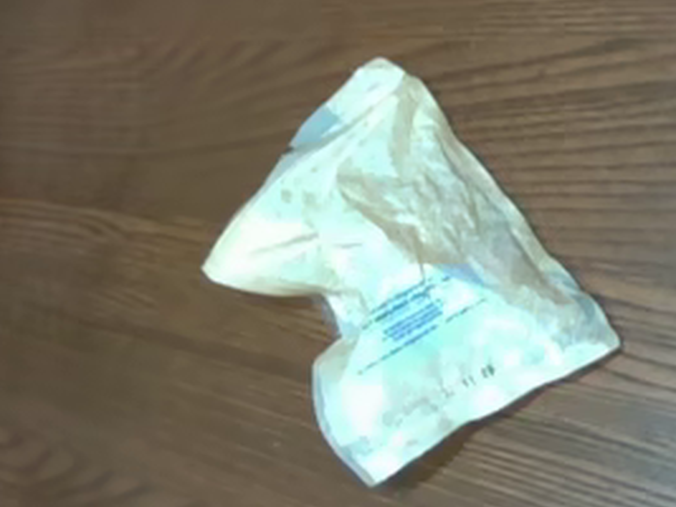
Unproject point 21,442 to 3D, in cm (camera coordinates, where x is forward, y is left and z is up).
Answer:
(58.5, 20.9, -12.8)

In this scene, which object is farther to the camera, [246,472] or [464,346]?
[246,472]

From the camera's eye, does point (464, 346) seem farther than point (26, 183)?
No

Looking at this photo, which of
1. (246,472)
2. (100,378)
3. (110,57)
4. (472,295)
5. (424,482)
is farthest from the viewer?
(110,57)

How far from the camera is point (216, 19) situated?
1.919 feet

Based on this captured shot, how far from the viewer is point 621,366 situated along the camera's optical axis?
35.0 cm

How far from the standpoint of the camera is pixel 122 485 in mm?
517

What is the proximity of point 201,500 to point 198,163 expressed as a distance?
213 mm

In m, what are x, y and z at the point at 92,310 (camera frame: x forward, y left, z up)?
(0.578, 0.159, -0.039)

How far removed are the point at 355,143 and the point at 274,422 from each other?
158 millimetres

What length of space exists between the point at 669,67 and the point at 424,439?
21.0 cm

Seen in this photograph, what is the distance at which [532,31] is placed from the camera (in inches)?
16.86

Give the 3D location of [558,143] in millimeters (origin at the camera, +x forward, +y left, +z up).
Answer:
(400, -110, 55)

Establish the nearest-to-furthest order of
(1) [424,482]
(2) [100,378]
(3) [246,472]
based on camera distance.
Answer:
(1) [424,482] → (3) [246,472] → (2) [100,378]

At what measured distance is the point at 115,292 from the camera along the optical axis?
0.570m

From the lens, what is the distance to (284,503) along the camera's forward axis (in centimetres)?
44.1

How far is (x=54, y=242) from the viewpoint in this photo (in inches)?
24.59

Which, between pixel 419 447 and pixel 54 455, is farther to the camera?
pixel 54 455

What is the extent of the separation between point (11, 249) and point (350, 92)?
31.1 cm

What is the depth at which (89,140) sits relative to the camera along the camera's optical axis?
0.630m

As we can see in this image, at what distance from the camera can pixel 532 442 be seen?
366 millimetres

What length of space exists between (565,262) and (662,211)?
0.051 m

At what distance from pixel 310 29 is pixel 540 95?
17.4cm
